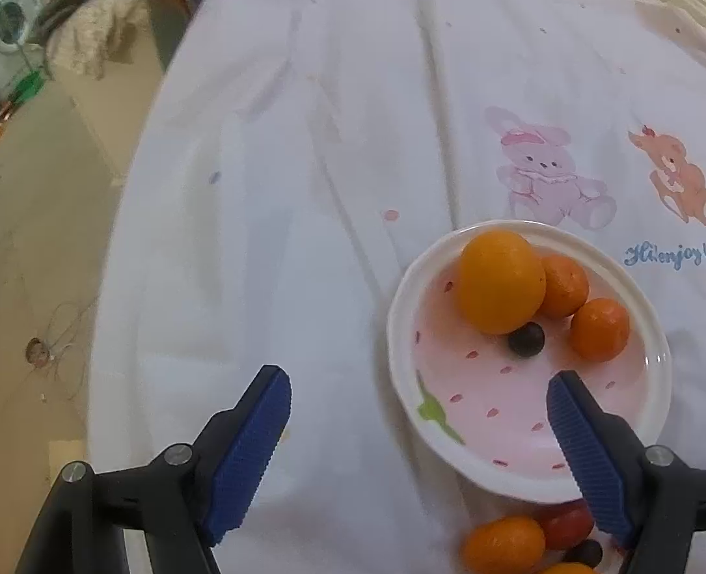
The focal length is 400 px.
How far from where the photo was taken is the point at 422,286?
0.254m

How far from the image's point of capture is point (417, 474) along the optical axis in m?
0.203

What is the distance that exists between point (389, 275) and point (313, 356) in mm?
76

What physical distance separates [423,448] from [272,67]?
1.138 feet

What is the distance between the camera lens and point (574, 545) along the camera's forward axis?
0.549 feet

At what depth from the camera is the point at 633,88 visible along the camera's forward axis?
1.263 ft

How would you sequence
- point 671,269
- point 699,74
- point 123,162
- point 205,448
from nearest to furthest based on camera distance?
point 205,448 → point 671,269 → point 699,74 → point 123,162

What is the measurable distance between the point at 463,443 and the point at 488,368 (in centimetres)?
5.7

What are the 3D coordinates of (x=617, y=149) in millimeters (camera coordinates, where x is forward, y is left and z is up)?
(331, -270, 143)

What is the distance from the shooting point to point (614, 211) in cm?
29.4

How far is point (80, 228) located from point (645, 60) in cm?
137.4

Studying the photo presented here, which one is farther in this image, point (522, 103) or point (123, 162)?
point (123, 162)

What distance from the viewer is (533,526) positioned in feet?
0.552

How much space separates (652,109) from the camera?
36.5 centimetres

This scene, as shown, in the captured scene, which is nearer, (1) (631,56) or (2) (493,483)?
(2) (493,483)

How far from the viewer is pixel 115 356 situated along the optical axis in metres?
0.251

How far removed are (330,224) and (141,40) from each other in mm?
569

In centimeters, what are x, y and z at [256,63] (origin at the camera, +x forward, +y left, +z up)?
(33.3, 9.9, 20.9)

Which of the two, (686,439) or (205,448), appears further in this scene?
(686,439)

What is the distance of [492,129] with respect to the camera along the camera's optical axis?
1.135ft

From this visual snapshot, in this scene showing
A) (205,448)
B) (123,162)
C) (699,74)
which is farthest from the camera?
(123,162)

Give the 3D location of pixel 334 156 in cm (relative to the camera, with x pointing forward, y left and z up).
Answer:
(31.9, 1.7, 10.7)

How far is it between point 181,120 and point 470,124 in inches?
10.40
